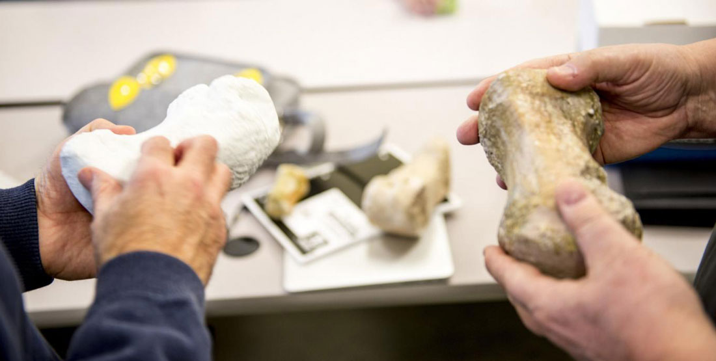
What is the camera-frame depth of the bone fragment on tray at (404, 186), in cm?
110.5
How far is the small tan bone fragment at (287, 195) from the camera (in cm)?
121.8
